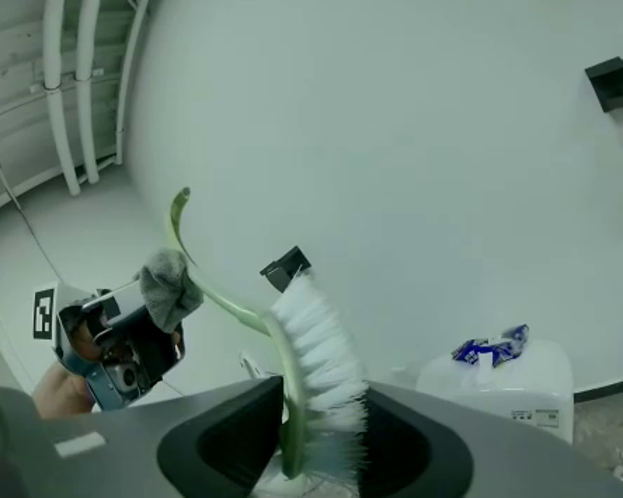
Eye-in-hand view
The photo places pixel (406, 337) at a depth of 701 mm.
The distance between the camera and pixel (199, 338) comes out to 1366 mm.
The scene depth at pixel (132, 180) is 1478 mm.
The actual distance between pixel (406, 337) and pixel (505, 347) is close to 406 mm.
